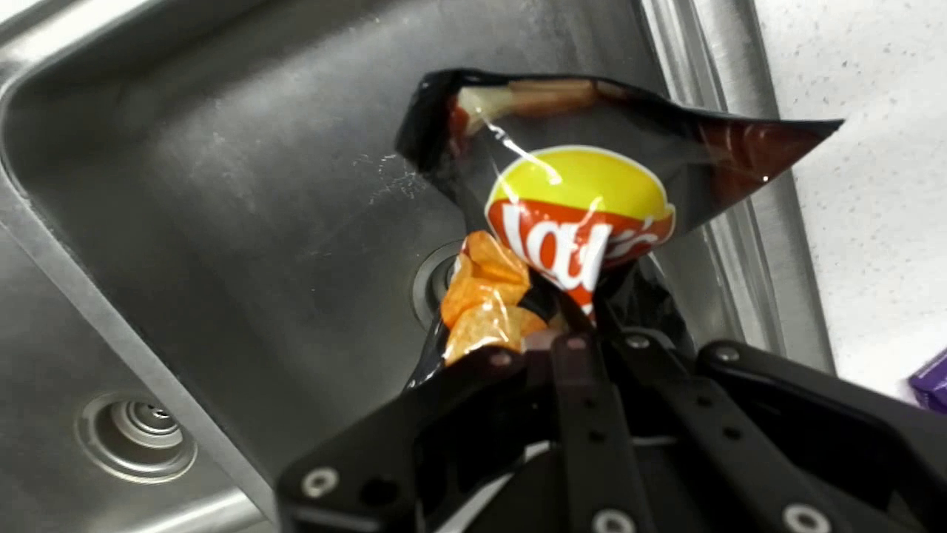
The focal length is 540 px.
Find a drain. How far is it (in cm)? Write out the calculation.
Location: (136, 443)
Opposite edges: (94, 400), (173, 479)
Span in pixels = √((173 - 94)² + (479 - 400)²) = 112 px
Real span ≈ 12.2 cm
Depth = focal length × real span / span in pixels = 540 × 12.2 / 112 = 58.8 cm
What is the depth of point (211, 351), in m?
0.409
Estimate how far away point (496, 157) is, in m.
0.140
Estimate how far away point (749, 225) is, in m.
0.324
